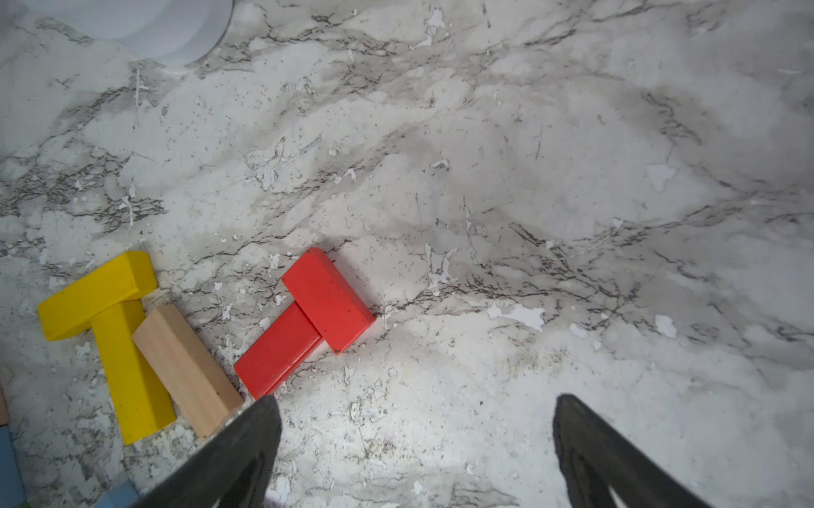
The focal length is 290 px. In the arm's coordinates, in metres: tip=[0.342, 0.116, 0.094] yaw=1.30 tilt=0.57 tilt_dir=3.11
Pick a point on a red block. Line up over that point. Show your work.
Red block: pixel (323, 293)
Spot straight below the gripper: (431, 350)
Error right in the image: about -0.067 m
Error up in the image: about 0.033 m
Image right, in the arm's axes = (cos(yaw), sin(yaw)) = (cos(1.30), sin(1.30)) = (0.267, 0.964)
Image up, in the arm's axes = (-sin(yaw), cos(yaw)) = (-0.964, 0.267)
Move = error right * image right + error up * image up = -0.067 * (0.267, 0.964) + 0.033 * (-0.964, 0.267) = (-0.050, -0.056) m
New position = tip + move = (0.342, 0.116) + (-0.050, -0.056) = (0.292, 0.060) m
Distance to move = sqrt((-0.050)^2 + (-0.056)^2) = 0.075 m
Lined up to begin with (within 0.02 m)? 0.075 >= 0.02, so no
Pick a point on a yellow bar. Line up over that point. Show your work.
Yellow bar: pixel (140, 396)
Spot straight below the gripper: (431, 350)
Error right in the image: about -0.207 m
Error up in the image: about -0.036 m
Image right, in the arm's axes = (cos(yaw), sin(yaw)) = (cos(1.30), sin(1.30)) = (0.267, 0.964)
Image up, in the arm's axes = (-sin(yaw), cos(yaw)) = (-0.964, 0.267)
Move = error right * image right + error up * image up = -0.207 * (0.267, 0.964) + (-0.036) * (-0.964, 0.267) = (-0.021, -0.209) m
New position = tip + move = (0.342, 0.116) + (-0.021, -0.209) = (0.321, -0.093) m
Distance to move = sqrt((-0.021)^2 + (-0.209)^2) = 0.210 m
Lined up to begin with (within 0.02 m)? 0.210 >= 0.02, so no
